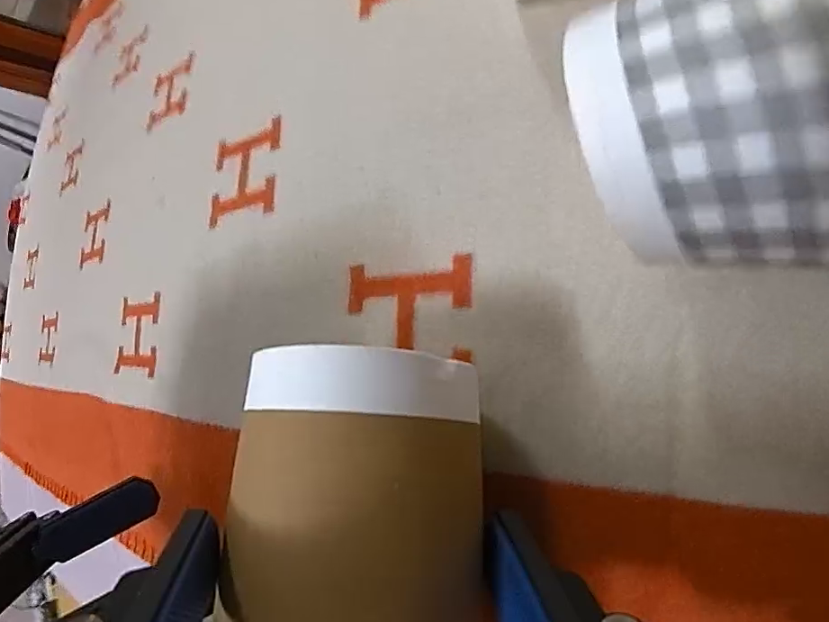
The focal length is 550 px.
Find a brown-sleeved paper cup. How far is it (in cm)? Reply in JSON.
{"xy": [346, 619], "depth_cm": 9.5}
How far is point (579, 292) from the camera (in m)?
0.13
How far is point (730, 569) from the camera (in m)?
0.10
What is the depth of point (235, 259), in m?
0.22
